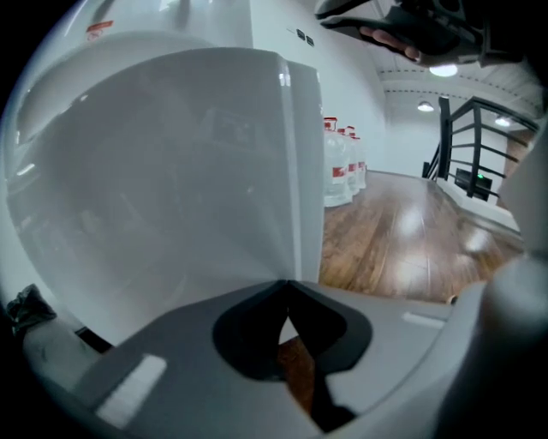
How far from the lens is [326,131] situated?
2.114 ft

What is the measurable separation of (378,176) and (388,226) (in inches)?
60.17

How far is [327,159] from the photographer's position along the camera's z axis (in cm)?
65.7

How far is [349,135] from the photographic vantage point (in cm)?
85.4

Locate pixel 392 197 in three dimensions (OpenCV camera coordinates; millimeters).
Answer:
(905, -160, 820)

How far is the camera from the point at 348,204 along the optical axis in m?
0.775

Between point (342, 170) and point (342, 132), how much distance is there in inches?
15.44

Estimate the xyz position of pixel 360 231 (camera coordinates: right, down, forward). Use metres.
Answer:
(0.361, 0.059, 0.515)

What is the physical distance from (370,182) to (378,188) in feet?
0.790

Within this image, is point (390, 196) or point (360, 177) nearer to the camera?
point (390, 196)

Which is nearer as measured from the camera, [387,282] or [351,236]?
[387,282]

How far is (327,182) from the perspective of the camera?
2.317ft

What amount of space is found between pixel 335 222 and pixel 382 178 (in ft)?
4.794

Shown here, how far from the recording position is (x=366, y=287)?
287 mm

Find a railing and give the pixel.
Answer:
(479, 145)

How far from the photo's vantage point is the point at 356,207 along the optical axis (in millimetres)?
729

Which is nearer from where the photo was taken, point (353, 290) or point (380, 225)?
point (353, 290)

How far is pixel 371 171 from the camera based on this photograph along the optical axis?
1859mm
